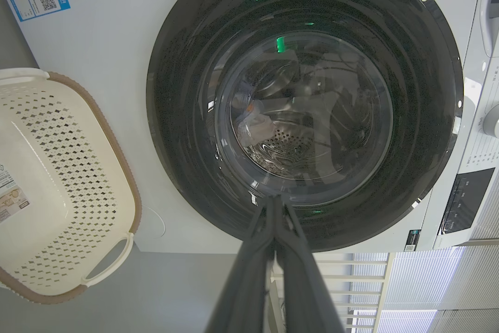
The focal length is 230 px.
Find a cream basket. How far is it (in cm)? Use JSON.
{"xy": [46, 185], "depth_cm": 36.7}
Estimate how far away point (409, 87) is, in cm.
29.2
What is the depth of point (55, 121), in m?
0.34
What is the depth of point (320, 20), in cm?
27.2
